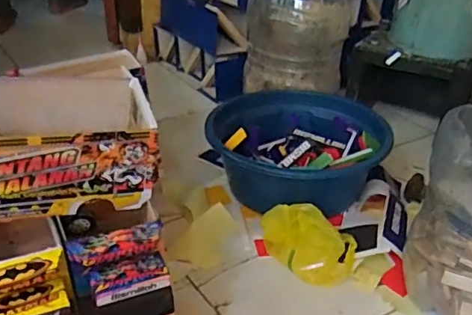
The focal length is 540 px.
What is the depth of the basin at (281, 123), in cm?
109.3
